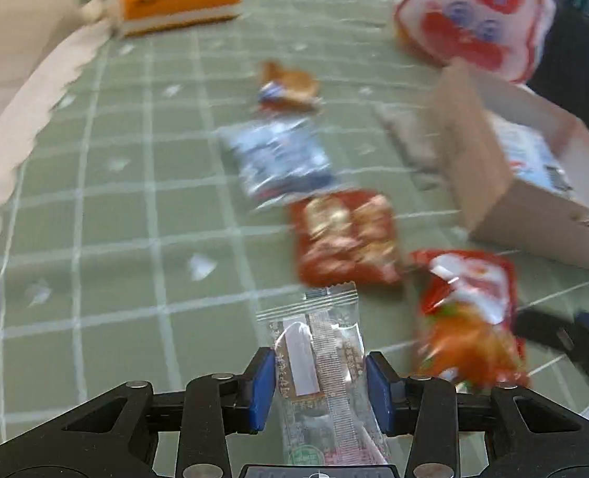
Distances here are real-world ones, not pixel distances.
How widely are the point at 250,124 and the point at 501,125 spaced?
24.4 centimetres

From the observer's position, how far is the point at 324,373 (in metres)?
0.14

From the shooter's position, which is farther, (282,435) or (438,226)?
(438,226)

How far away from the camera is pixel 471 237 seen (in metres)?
0.29

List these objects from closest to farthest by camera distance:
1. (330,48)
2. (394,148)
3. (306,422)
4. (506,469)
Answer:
(506,469), (306,422), (394,148), (330,48)

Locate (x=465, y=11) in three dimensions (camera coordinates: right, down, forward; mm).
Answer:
(213, -299, 409)

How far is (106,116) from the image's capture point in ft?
0.96

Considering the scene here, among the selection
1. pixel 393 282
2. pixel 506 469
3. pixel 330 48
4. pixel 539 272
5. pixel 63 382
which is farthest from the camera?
pixel 330 48

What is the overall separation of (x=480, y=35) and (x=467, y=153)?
0.25 metres

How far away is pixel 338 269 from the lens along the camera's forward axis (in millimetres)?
230

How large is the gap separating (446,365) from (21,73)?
0.47m

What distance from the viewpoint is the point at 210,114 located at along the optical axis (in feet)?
1.03

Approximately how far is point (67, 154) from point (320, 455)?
0.878 ft

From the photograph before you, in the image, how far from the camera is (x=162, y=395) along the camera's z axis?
0.09m

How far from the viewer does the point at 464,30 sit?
425mm

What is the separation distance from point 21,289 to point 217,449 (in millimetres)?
191

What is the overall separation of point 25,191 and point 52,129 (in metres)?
0.07

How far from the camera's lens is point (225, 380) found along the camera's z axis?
0.320 ft

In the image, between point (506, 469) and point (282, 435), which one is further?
point (282, 435)

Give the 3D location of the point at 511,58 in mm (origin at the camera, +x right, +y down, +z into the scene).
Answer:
(289, -252, 432)

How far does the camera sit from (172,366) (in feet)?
0.61

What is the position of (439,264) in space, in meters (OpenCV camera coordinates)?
(0.090, 0.015, 0.231)
